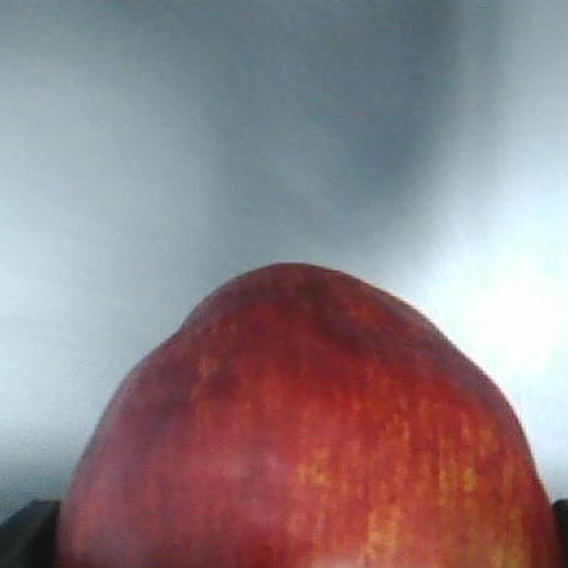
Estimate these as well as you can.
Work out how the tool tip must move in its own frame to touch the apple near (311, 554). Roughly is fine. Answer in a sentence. It's 0 cm right, 2 cm up and 3 cm back.
